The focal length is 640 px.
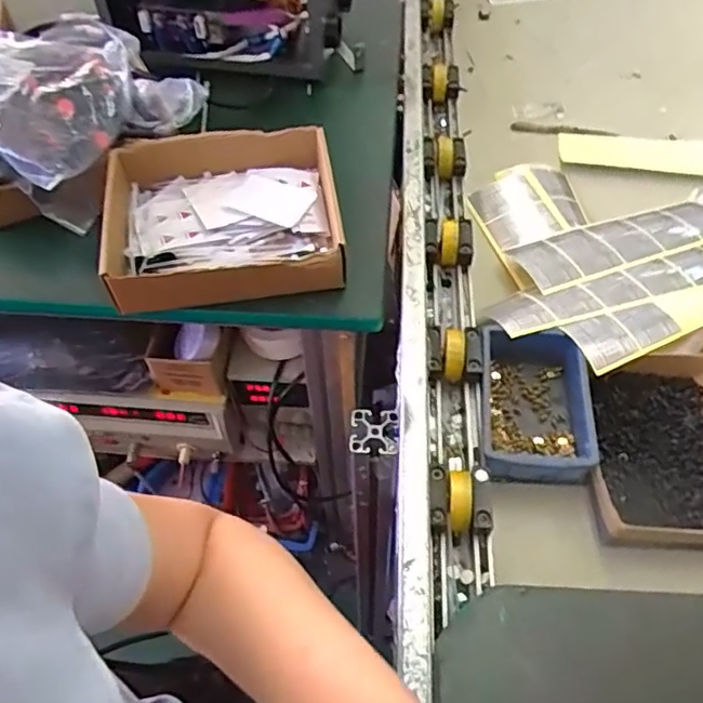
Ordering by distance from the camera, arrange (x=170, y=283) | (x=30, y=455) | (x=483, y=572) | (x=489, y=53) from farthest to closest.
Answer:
(x=489, y=53), (x=170, y=283), (x=483, y=572), (x=30, y=455)

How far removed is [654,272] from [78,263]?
63.1 cm

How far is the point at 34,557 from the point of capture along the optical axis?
237 millimetres

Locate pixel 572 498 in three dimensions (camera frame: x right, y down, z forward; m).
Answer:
(0.195, 0.130, 0.562)

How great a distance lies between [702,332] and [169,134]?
571 millimetres

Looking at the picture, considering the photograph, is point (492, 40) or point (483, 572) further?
point (492, 40)

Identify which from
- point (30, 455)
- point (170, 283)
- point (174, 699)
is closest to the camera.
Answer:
point (30, 455)

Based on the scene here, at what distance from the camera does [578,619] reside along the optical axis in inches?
16.55

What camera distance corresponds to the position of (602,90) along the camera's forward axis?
0.941m

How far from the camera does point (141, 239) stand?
0.604 m

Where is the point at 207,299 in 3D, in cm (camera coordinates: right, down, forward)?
(-13.1, -4.8, 57.7)

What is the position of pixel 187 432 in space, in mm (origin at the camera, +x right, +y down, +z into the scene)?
(-218, 107, 846)

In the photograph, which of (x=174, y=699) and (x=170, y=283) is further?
(x=170, y=283)

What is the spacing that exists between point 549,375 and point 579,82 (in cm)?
54.8

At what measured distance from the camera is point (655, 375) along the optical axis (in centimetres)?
61.4

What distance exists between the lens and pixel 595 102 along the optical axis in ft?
3.072

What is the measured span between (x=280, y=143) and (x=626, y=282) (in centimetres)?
39.0

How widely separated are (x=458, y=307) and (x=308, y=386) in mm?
248

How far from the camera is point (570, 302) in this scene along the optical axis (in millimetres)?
647

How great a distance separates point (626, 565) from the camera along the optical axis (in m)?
0.533

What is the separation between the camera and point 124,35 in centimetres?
67.5

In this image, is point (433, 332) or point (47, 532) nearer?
point (47, 532)

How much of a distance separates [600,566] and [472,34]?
834mm
